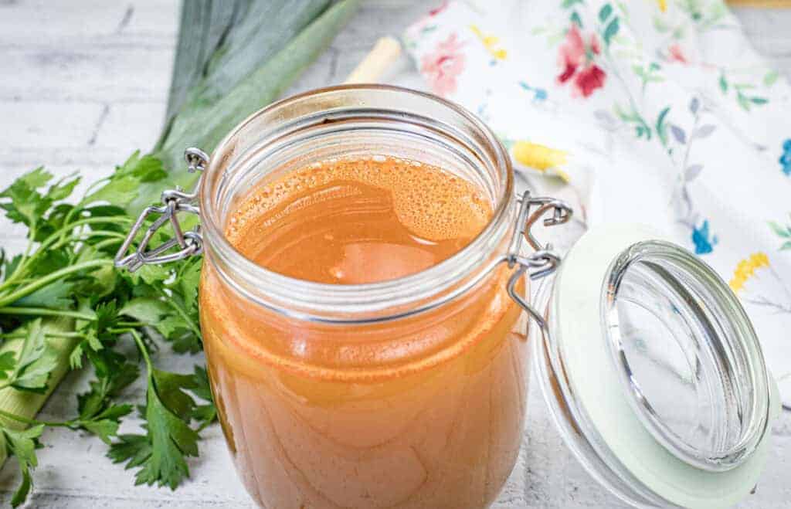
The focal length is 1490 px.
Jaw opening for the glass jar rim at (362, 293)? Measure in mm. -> 96 mm.
